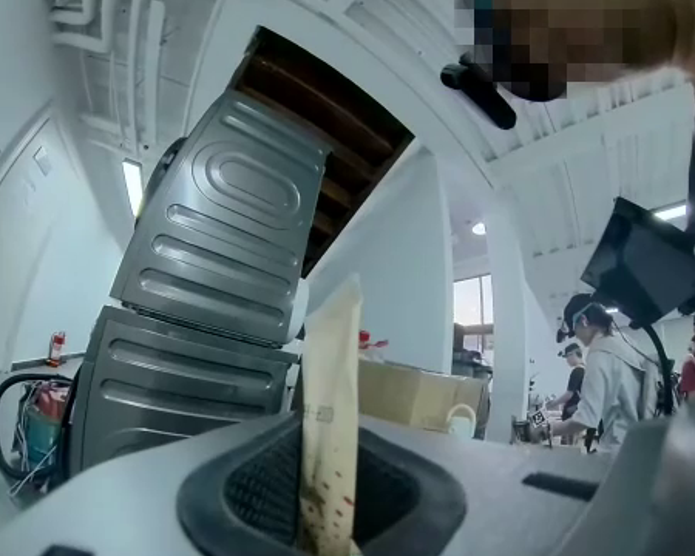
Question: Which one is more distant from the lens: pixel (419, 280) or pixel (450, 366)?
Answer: Pixel (419, 280).

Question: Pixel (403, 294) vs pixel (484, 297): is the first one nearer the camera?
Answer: Yep.

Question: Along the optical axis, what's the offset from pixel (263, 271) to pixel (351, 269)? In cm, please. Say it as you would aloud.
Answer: One hundred thirty-five centimetres.

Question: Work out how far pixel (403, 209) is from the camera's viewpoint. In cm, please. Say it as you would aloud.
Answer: One hundred seventy-four centimetres.

